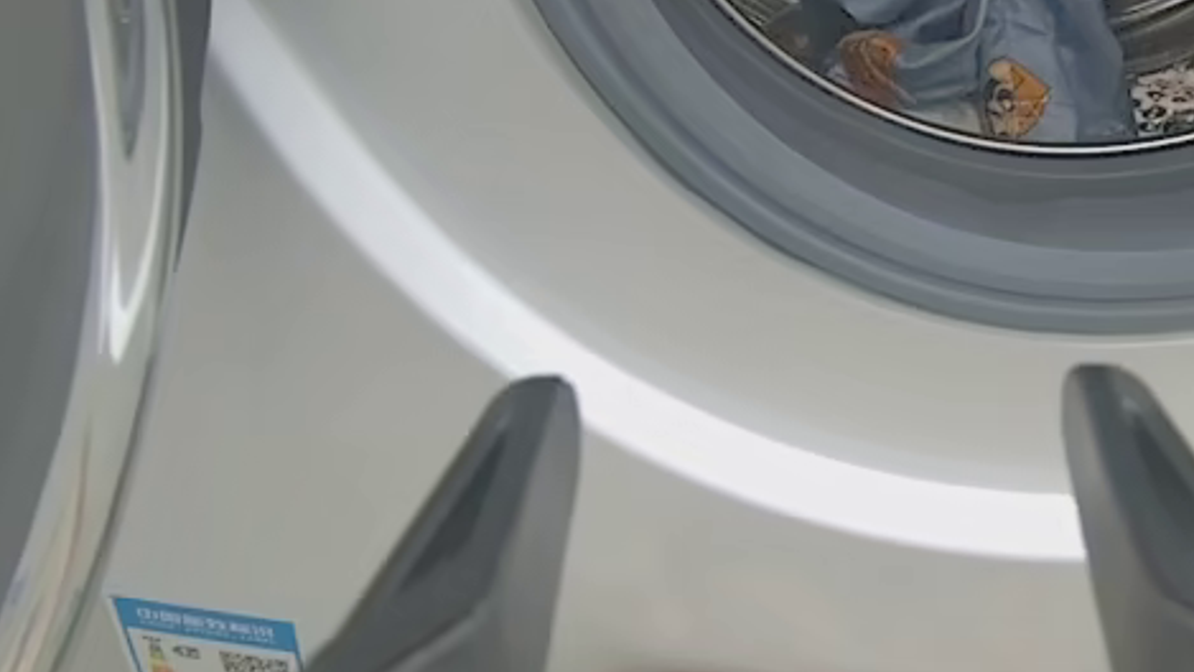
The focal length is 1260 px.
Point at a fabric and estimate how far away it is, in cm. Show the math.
Location: (948, 16)
Edges: (787, 11), (1108, 11)
Size in pixels = 1108 - 787 = 321 px
Real size ≈ 11.0 cm
Depth = focal length × real size / size in pixels = 1260 × 11.0 / 321 = 43.2 cm
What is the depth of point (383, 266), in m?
0.327
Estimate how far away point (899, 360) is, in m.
0.368
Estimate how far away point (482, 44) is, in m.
0.309
